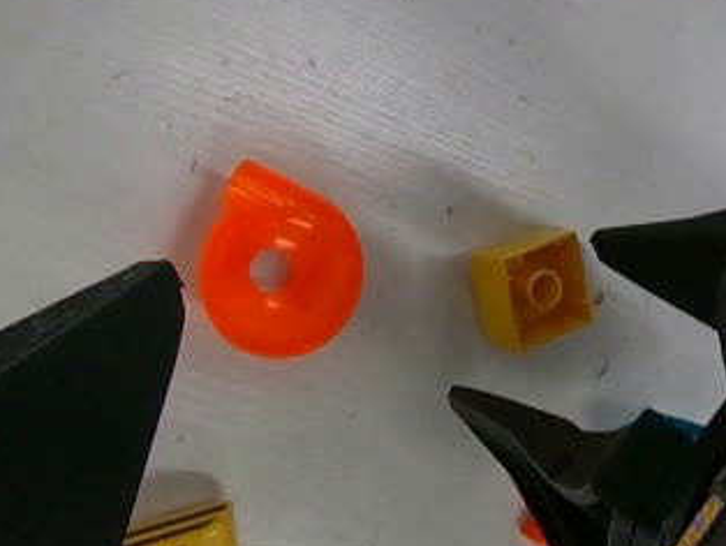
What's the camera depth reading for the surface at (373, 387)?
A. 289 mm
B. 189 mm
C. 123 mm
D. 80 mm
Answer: A
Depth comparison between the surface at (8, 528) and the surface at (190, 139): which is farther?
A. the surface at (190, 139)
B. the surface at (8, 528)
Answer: A
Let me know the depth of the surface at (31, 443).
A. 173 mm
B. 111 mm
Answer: B
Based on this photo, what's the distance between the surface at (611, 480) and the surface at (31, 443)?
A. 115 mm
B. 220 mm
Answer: A
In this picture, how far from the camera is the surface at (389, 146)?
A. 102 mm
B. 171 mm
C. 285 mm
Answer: C
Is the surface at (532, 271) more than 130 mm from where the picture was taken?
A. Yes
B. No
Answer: A
